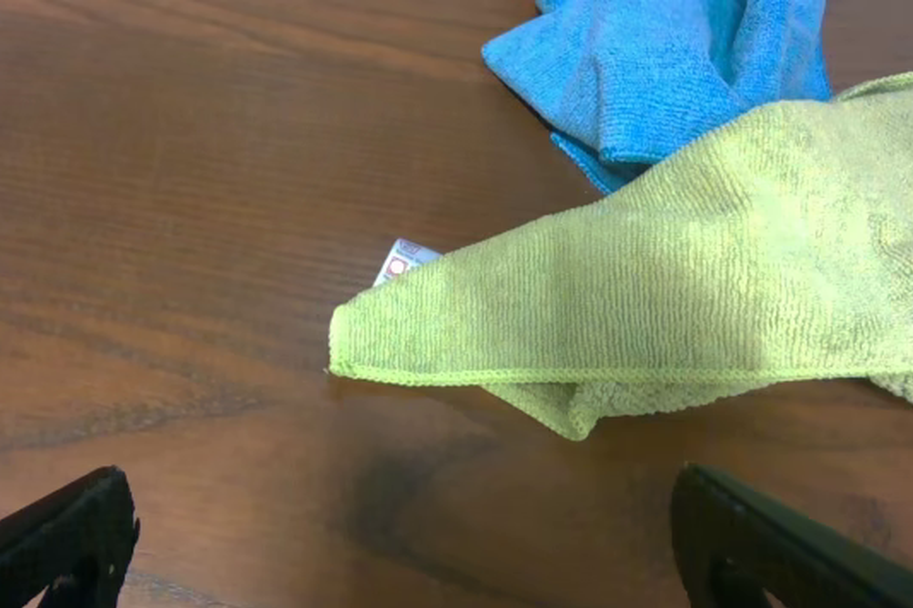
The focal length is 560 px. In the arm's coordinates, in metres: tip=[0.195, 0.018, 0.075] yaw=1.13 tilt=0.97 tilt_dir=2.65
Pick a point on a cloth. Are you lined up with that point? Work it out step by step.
Cloth: pixel (635, 70)
Spot straight below the gripper: (371, 564)
Gap right in the image ≈ 0.090 m
Gap up in the image ≈ 0.161 m
Image right, in the arm's axes = (cos(yaw), sin(yaw)) = (cos(1.13), sin(1.13)) = (0.427, 0.904)
Image up, in the arm's axes = (-sin(yaw), cos(yaw)) = (-0.904, 0.427)
Move = gap right × image right + gap up × image up = 0.090 × (0.427, 0.904) + 0.161 × (-0.904, 0.427) = (-0.107, 0.150) m
Target = tip + move = (0.195, 0.018) + (-0.107, 0.150) = (0.088, 0.168) m
Distance to move = √((-0.107)² + 0.150²) = 0.184 m
Lined up (within 0.02 m)? 0.184 ≥ 0.02, so no
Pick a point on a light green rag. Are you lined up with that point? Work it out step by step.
Light green rag: pixel (746, 275)
Spot straight below the gripper: (371, 564)
Gap right in the image ≈ 0.112 m
Gap up in the image ≈ 0.078 m
Image right, in the arm's axes = (cos(yaw), sin(yaw)) = (cos(1.13), sin(1.13)) = (0.427, 0.904)
Image up, in the arm's axes = (-sin(yaw), cos(yaw)) = (-0.904, 0.427)
Move = gap right × image right + gap up × image up = 0.112 × (0.427, 0.904) + 0.078 × (-0.904, 0.427) = (-0.023, 0.135) m
Target = tip + move = (0.195, 0.018) + (-0.023, 0.135) = (0.172, 0.153) m
Distance to move = √((-0.023)² + 0.135²) = 0.137 m
Lined up (within 0.02 m)? 0.137 ≥ 0.02, so no
